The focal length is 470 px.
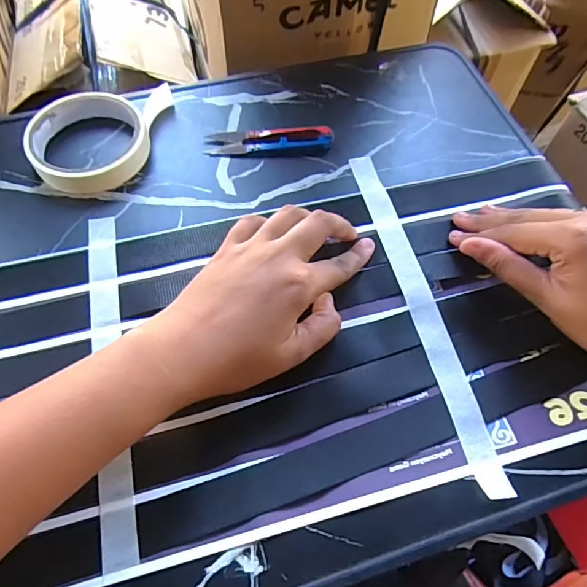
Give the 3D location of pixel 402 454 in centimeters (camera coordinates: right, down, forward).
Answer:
(6.3, 9.3, 26.9)

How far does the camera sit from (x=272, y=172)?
1.204 ft

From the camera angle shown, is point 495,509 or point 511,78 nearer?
point 495,509

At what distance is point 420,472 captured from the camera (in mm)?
265

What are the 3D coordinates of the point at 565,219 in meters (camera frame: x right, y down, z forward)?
(0.157, -0.043, 0.270)

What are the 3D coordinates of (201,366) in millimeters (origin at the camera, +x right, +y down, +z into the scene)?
(-48, 38, 245)

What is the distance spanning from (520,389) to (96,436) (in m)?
0.246

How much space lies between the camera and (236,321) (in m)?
0.254

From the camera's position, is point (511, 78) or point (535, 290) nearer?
point (535, 290)

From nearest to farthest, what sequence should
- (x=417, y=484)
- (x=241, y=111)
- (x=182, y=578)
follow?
(x=182, y=578), (x=417, y=484), (x=241, y=111)

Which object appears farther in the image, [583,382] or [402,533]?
[583,382]

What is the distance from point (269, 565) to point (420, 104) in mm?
372

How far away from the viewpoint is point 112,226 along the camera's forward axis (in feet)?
1.106

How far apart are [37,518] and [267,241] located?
0.587 ft

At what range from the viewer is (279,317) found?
0.259 metres

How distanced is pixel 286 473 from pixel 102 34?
562 mm

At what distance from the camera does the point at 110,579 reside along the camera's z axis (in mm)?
234

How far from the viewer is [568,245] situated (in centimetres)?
26.3

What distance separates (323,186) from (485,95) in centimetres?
18.7

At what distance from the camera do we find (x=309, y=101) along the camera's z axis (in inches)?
16.04

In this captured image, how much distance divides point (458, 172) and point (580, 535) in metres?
0.572

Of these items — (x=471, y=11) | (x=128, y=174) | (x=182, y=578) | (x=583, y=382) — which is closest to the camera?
(x=182, y=578)

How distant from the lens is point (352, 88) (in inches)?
16.39
